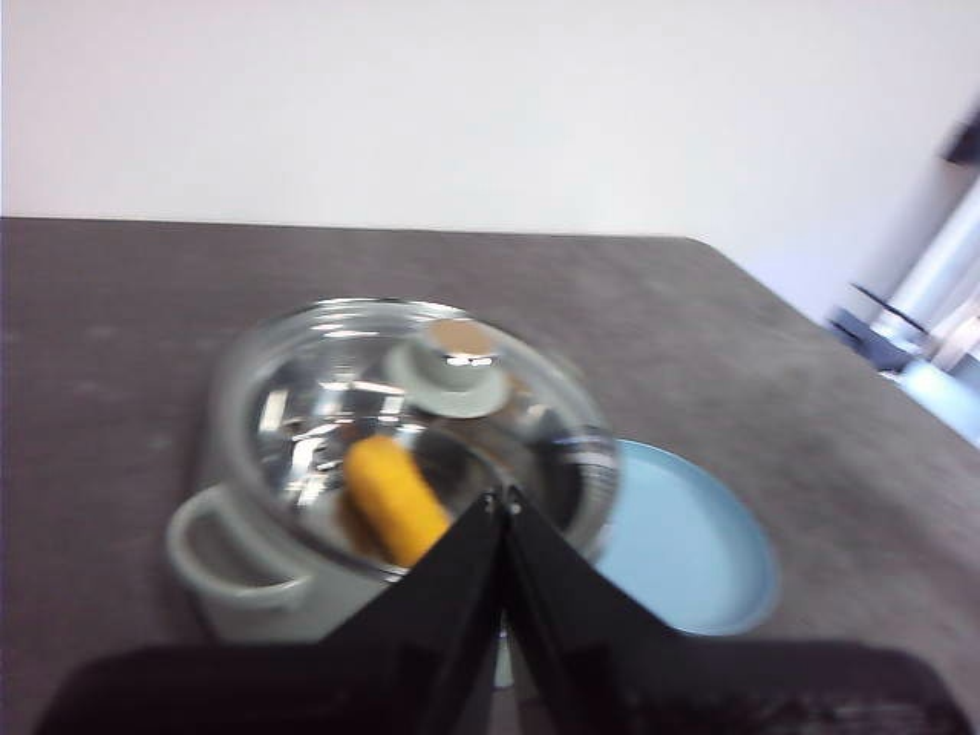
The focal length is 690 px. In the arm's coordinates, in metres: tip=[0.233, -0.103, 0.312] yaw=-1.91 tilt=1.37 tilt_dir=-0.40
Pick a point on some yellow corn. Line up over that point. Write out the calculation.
Yellow corn: pixel (394, 496)
Where the gripper would land: below the picture
Offset right in the picture ≈ -0.006 m
Offset up in the picture ≈ 0.233 m
Picture right, in the arm's axes = (cos(yaw), sin(yaw)) = (cos(-1.91), sin(-1.91)) = (-0.333, -0.943)
Picture up, in the arm's axes = (-sin(yaw), cos(yaw)) = (0.943, -0.333)
Move = offset right × picture right + offset up × picture up = -0.006 × (-0.333, -0.943) + 0.233 × (0.943, -0.333) = (0.222, -0.072) m
Goal = tip + move = (0.233, -0.103) + (0.222, -0.072) = (0.455, -0.175) m
Length of the move = √(0.222² + (-0.072)²) = 0.233 m
Already lined up (within 0.02 m)? 0.233 ≥ 0.02, so no
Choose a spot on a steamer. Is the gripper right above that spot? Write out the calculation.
Steamer: pixel (307, 414)
Where the gripper would land: below the picture
Offset right in the picture ≈ -0.072 m
Offset up in the picture ≈ 0.271 m
Picture right, in the arm's axes = (cos(yaw), sin(yaw)) = (cos(-1.91), sin(-1.91)) = (-0.333, -0.943)
Picture up, in the arm's axes = (-sin(yaw), cos(yaw)) = (0.943, -0.333)
Move = offset right × picture right + offset up × picture up = -0.072 × (-0.333, -0.943) + 0.271 × (0.943, -0.333) = (0.280, -0.022) m
Goal = tip + move = (0.233, -0.103) + (0.280, -0.022) = (0.513, -0.125) m
Length of the move = √(0.280² + (-0.022)²) = 0.281 m
Lined up (within 0.02 m)? 0.281 ≥ 0.02, so no
